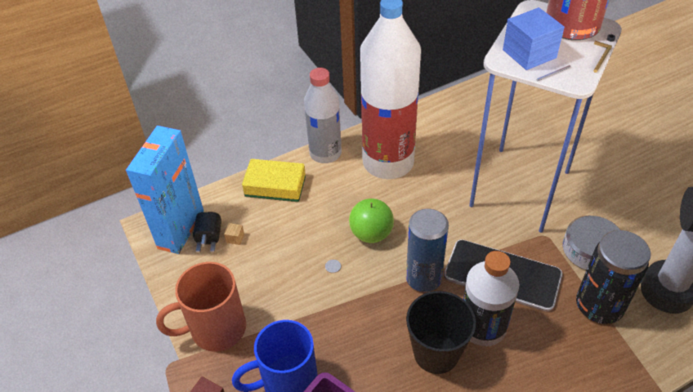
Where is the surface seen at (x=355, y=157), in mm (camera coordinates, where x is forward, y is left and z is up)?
(1194, -15, 67)

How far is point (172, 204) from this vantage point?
1.01 m

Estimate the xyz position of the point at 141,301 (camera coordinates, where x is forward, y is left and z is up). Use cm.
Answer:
(181.0, 53.3, -27.6)

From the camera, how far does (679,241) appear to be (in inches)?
35.63

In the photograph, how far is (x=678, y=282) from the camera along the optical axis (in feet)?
3.08

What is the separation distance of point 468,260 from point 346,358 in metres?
0.24

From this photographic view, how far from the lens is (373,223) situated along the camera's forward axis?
1027 mm

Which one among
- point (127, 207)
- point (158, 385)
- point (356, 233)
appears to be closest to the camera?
point (356, 233)

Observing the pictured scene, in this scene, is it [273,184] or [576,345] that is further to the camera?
[273,184]

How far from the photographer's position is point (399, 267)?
104.0 centimetres

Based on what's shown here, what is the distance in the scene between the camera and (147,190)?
0.96 m

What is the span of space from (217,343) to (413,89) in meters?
0.46

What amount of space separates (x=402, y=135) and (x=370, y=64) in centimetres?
14.3

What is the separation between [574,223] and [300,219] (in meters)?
0.42

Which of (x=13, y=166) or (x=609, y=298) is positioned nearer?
(x=609, y=298)

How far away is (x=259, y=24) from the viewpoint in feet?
8.52

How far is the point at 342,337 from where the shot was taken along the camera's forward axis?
0.97 m

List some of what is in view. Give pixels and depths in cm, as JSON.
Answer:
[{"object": "mug", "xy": [206, 295], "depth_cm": 98.0}]
